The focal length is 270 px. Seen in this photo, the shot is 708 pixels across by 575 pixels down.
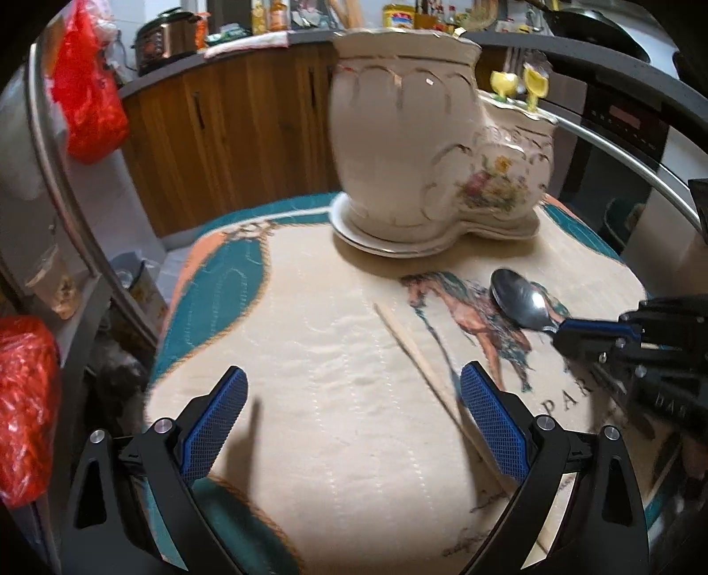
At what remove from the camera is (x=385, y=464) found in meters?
0.10

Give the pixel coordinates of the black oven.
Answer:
(620, 137)

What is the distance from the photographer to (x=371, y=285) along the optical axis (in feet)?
0.58

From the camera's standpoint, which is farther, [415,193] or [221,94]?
[221,94]

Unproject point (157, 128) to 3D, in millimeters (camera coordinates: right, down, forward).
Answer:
(-705, -590, 650)

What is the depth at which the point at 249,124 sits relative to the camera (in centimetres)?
77.1

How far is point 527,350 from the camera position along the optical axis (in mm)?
139

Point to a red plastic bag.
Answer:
(89,102)

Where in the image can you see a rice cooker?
(165, 37)

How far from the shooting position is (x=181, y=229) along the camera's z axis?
3.240 ft

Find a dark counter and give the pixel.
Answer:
[508,37]

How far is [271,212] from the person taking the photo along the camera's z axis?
0.24 meters

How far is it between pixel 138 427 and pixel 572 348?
2.368ft

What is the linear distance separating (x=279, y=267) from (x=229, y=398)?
0.11 m

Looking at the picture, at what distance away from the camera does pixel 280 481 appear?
0.10 m

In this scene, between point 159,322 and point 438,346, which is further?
point 159,322

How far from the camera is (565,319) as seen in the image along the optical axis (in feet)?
0.46

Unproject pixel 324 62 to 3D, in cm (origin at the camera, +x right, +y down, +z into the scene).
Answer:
(-10.1, -77.1, 66.9)

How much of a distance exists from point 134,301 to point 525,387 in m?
0.52

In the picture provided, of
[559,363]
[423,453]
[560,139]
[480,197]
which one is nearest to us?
[423,453]

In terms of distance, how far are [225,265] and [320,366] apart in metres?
0.11
